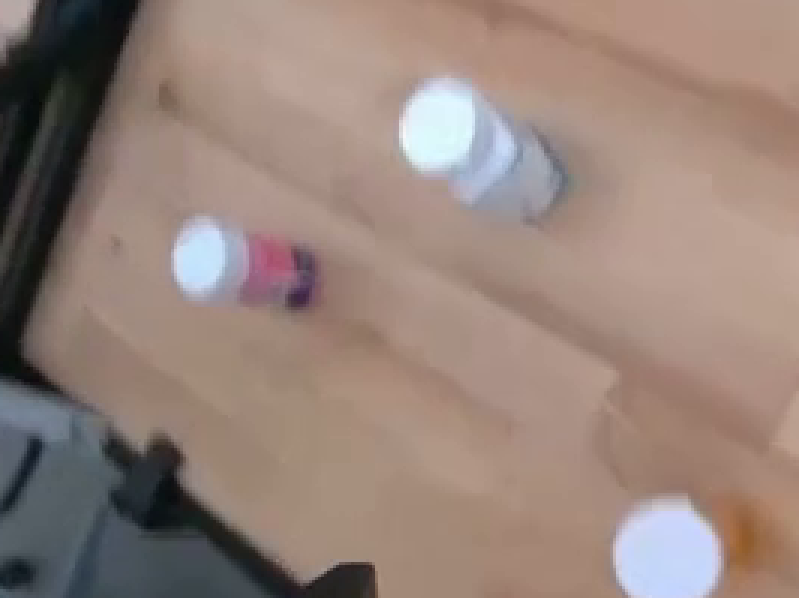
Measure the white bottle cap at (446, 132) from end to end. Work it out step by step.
Physical size ≈ 4.2 cm
Edges: (446, 79), (446, 175)
Apparent size = 175 − 79 = 96 px
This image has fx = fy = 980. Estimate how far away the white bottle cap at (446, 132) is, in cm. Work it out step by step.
Distance from the camera = focal length × physical size ÷ apparent size = 980 × 4.2 ÷ 96 = 42.9 cm
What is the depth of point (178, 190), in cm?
61.3
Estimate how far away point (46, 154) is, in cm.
65.2
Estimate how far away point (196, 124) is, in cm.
60.5
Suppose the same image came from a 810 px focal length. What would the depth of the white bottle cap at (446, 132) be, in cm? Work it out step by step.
Distance from the camera = focal length × physical size ÷ apparent size = 810 × 4.2 ÷ 96 = 35.4 cm
